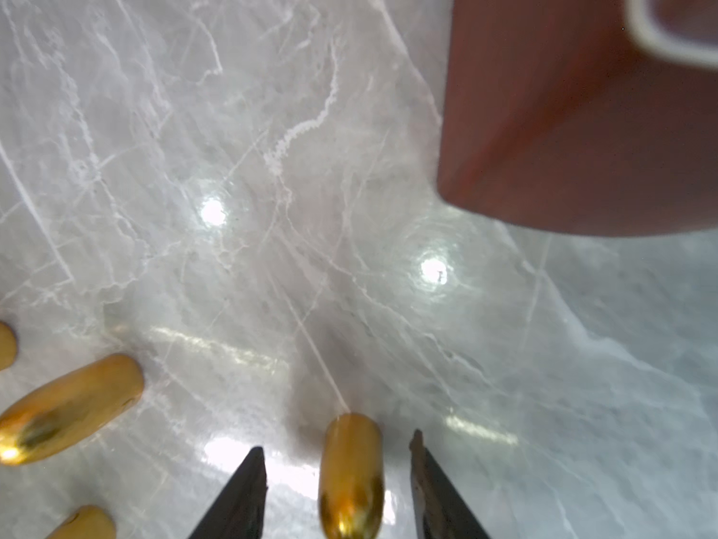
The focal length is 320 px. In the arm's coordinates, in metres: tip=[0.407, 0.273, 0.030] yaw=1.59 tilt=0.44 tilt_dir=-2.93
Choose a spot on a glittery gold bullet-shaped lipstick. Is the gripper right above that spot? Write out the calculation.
Glittery gold bullet-shaped lipstick: at (76, 403)
Where the gripper would land: (341, 464)
Gap right in the picture: about -0.075 m
Gap up in the picture: about 0.017 m
Picture right, in the arm's axes = (cos(yaw), sin(yaw)) = (cos(1.59), sin(1.59)) = (-0.019, 1.000)
Picture up, in the arm's axes = (-sin(yaw), cos(yaw)) = (-1.000, -0.019)
Move = gap right * picture right + gap up * picture up = -0.075 * (-0.019, 1.000) + 0.017 * (-1.000, -0.019) = (-0.016, -0.075) m
Goal = tip + move = (0.407, 0.273) + (-0.016, -0.075) = (0.391, 0.198) m
Length of the move = sqrt((-0.016)^2 + (-0.075)^2) = 0.077 m
Lined up (within 0.02 m)? 0.077 >= 0.02, so no
